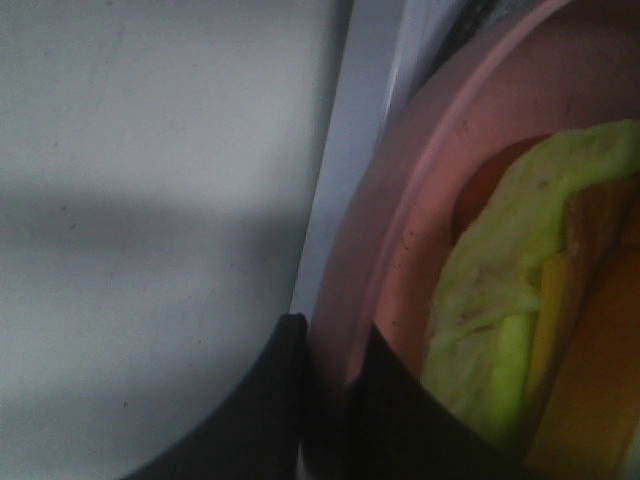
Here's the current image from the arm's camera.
* **pixel (232, 18) camera range:** 167 millimeters
* **pixel (242, 37) observed depth:** 169 millimeters
* **d(pixel (491, 234), pixel (500, 100)):** 37 millimeters
* **distance from camera to pixel (500, 100):** 137 millimeters
* **more distant: pixel (491, 234) or pixel (163, 368):** pixel (163, 368)
* **pixel (299, 140) depth estimate:** 187 millimeters
